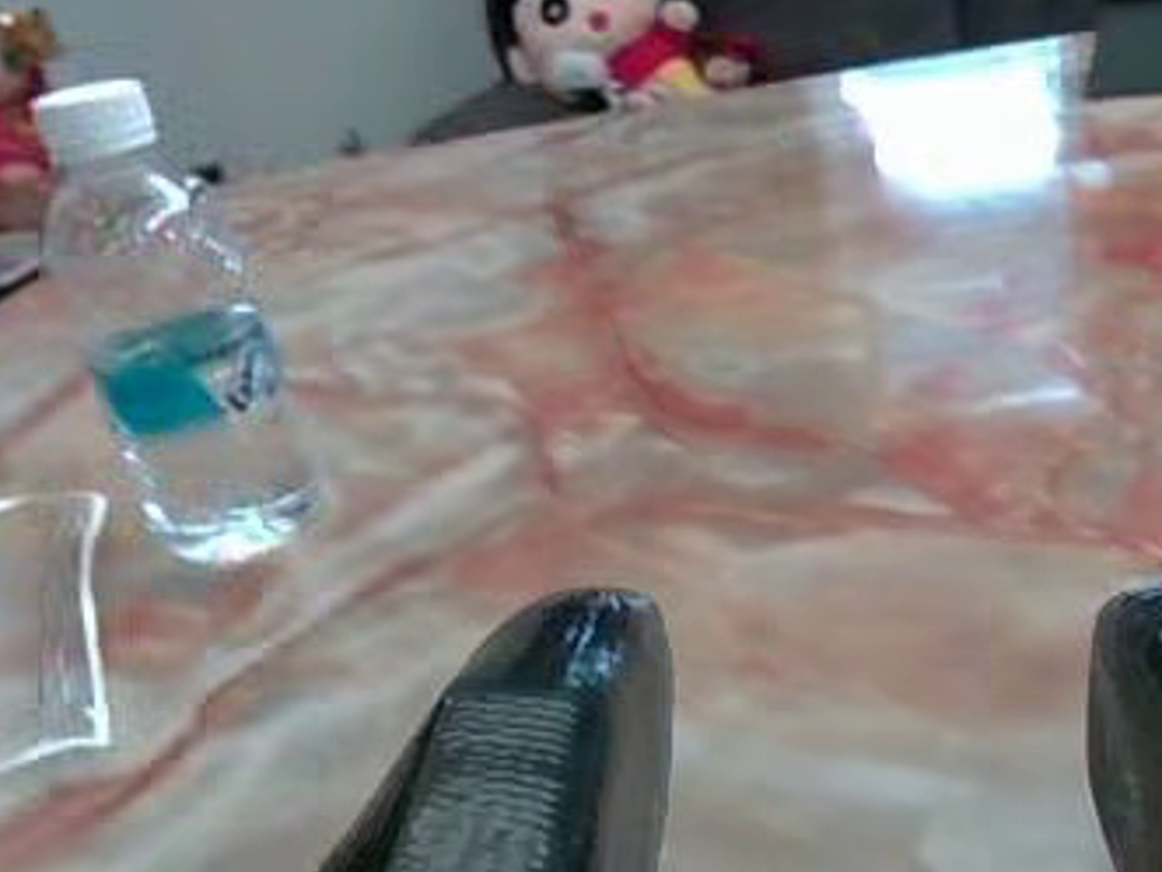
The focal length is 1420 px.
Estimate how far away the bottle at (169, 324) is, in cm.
39.3
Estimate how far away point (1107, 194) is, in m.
0.622
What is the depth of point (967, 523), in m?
0.375
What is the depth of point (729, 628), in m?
0.347
